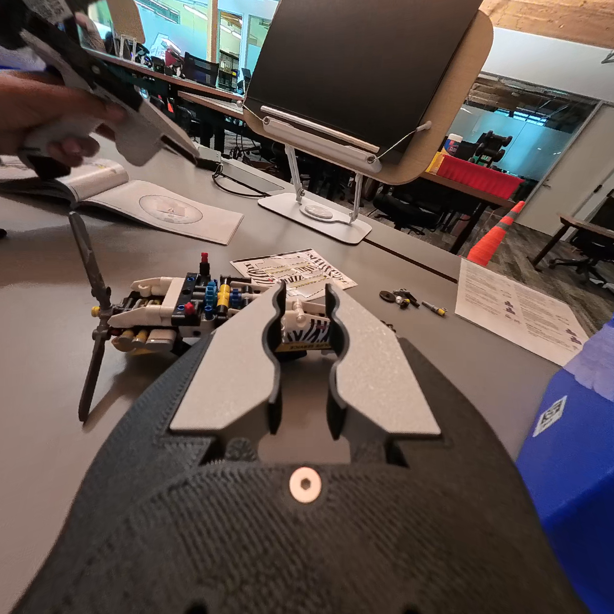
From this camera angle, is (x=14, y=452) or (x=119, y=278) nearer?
(x=14, y=452)

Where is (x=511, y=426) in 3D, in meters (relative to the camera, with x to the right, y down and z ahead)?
(0.186, 0.109, 0.235)

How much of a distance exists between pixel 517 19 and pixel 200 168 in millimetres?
7357

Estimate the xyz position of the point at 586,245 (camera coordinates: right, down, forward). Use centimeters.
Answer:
(374.8, -83.0, 345.6)

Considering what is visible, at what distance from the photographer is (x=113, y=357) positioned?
18.7 cm

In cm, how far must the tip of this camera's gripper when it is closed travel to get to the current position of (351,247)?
34.5

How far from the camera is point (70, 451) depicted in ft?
0.457

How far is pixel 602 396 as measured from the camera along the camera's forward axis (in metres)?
0.151

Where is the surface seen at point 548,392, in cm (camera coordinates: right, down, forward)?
(25.5, 9.1, 27.2)

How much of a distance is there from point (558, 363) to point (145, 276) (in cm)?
51.3

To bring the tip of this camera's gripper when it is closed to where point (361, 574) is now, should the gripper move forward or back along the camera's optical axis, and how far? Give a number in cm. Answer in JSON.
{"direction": "back", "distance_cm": 11.3}

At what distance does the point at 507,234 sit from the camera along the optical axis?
4858 mm

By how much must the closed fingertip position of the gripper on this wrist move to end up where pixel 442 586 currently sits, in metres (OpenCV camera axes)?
(0.020, 0.056, -0.114)

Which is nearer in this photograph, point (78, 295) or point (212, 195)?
point (78, 295)

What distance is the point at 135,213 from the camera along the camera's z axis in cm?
34.2

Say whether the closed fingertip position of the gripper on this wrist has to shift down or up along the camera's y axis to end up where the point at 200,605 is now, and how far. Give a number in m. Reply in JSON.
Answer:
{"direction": "down", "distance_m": 0.057}

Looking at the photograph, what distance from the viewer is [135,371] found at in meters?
0.184

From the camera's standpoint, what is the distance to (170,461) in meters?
0.057

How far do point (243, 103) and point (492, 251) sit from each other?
2.927 m

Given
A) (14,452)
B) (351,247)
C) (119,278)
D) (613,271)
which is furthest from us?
(613,271)

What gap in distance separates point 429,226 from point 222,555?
2237 mm

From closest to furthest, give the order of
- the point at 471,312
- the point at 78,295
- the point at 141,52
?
the point at 78,295, the point at 471,312, the point at 141,52

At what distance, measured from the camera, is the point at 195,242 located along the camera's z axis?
342 mm

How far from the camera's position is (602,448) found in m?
0.112

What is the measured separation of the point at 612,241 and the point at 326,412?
5.092m

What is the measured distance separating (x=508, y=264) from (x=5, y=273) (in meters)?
4.201

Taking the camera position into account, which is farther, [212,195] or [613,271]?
[613,271]
